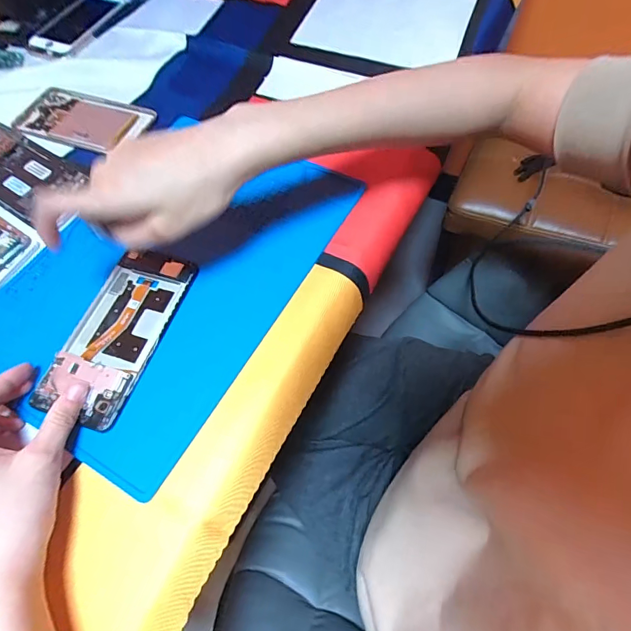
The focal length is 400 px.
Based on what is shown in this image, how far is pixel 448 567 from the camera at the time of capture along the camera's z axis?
33.3cm

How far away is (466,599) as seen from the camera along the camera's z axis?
296 mm

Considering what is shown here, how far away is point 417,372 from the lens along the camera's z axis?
484 mm

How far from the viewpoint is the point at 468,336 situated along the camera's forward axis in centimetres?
62.7

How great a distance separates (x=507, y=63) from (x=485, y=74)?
0.03 metres

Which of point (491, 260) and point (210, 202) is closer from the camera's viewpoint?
point (210, 202)

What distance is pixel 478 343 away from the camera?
623 millimetres

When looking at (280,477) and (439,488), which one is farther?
(280,477)

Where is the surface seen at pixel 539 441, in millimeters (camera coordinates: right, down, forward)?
(171, 96, 295)

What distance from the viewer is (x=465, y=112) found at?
315 millimetres

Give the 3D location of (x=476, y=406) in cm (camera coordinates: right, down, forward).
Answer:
(16.5, 9.4, 39.8)

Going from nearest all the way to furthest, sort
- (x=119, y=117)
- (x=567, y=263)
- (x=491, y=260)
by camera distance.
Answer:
(x=119, y=117)
(x=567, y=263)
(x=491, y=260)

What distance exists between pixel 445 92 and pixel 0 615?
42.2 cm

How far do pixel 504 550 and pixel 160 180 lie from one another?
0.34 metres

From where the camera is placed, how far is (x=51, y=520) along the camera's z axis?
24.4 centimetres

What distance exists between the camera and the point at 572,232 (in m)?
0.71

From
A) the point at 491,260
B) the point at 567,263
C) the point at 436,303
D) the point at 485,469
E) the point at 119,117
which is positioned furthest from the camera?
the point at 436,303

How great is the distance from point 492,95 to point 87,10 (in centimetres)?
60.2

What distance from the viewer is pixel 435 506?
364 mm

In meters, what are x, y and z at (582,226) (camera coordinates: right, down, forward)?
(0.479, -0.159, 0.701)

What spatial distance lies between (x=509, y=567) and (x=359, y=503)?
214 mm

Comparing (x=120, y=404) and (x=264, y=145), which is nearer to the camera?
(x=264, y=145)

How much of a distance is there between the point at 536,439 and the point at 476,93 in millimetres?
270
